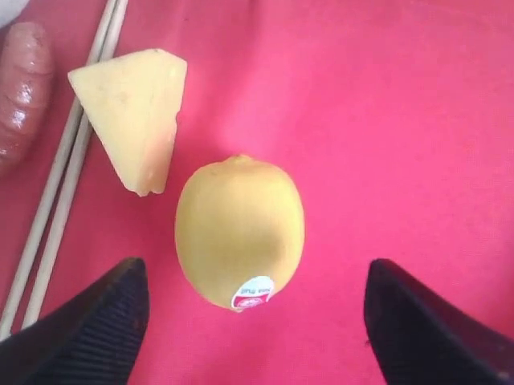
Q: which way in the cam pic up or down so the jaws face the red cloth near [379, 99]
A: Up.
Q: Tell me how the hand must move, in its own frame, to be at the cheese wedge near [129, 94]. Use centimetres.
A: 5.8 cm left; 4.3 cm up; 8.8 cm forward.
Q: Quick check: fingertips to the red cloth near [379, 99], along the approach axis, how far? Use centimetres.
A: Approx. 8.8 cm.
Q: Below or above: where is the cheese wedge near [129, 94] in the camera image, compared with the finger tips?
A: Above.
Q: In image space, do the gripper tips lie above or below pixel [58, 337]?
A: Above.
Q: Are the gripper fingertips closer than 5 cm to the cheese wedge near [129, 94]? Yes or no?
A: No.
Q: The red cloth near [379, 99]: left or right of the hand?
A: Right.
